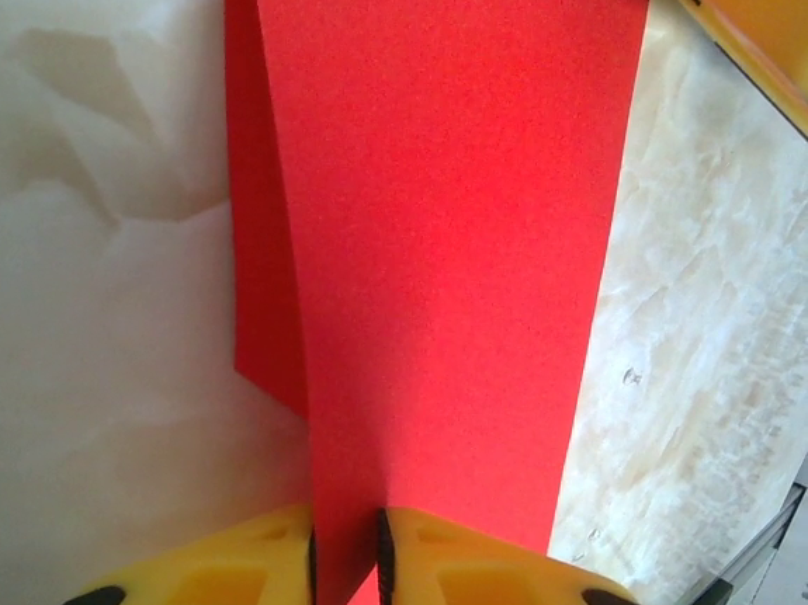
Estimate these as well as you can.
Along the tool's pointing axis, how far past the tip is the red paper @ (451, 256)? roughly 2.9 centimeters
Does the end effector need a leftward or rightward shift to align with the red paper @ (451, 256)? right
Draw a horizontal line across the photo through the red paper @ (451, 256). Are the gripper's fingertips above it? no
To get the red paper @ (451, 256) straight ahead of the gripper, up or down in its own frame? up
